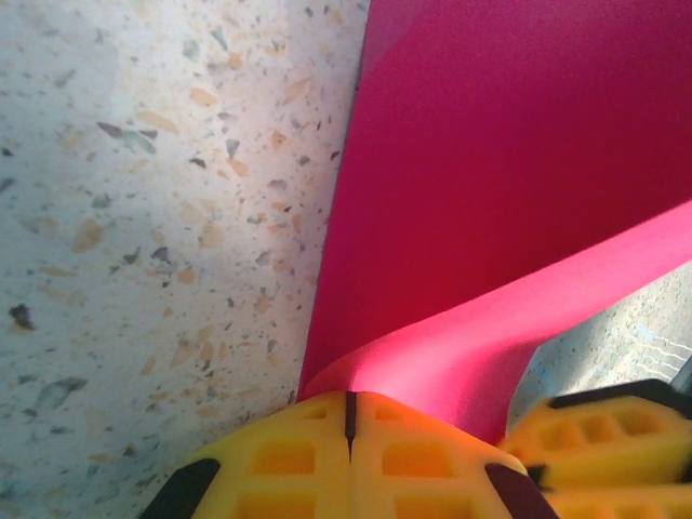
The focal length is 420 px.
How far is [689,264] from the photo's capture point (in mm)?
276

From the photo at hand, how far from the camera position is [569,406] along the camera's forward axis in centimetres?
14.0

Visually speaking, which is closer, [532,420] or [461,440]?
[461,440]

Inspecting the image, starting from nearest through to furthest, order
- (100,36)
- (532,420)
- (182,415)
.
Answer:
(100,36) < (182,415) < (532,420)

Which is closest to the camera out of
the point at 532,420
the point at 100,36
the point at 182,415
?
the point at 100,36

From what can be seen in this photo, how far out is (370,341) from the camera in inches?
3.27

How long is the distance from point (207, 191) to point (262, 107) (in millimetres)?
15

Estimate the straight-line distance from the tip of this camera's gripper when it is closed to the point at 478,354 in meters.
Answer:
0.042

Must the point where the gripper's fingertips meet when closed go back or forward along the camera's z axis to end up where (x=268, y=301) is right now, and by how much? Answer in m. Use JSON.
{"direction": "back", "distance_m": 0.019}

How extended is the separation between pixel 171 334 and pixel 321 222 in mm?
31

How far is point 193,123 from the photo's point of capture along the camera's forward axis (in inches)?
2.27

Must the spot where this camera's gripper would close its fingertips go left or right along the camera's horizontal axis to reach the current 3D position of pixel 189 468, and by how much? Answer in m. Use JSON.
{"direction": "left", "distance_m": 0.024}

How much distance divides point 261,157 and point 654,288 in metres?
0.257

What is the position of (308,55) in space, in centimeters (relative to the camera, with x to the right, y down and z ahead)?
(-0.6, -3.2, 6.6)

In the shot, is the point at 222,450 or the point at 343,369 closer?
the point at 222,450

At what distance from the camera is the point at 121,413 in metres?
0.063

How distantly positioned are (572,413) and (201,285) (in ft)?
0.422

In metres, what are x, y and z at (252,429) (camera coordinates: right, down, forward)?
(-0.016, 0.029, 0.071)

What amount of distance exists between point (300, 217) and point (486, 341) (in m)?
0.063

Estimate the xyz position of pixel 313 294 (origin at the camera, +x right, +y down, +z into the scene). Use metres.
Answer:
(-0.006, 0.007, 0.080)

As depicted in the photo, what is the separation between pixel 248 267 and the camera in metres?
0.069

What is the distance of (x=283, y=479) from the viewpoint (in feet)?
0.189

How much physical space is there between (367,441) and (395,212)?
40mm

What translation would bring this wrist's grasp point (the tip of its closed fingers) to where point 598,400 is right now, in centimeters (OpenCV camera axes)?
(8.2, 1.3, 4.5)

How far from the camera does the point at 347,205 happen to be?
0.253ft

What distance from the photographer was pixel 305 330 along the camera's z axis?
0.267 feet

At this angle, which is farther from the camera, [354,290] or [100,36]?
[354,290]
